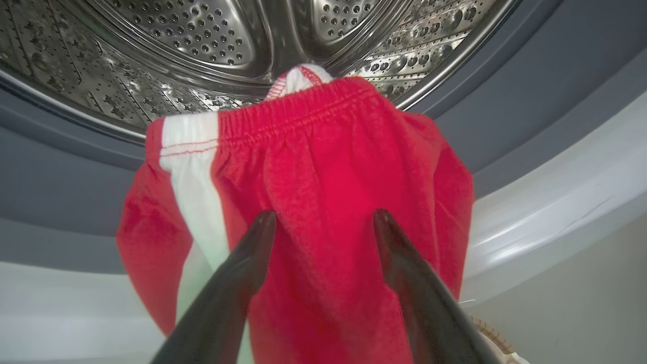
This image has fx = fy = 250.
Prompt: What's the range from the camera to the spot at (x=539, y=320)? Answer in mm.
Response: around 415 mm

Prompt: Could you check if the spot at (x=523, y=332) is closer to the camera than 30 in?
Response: yep

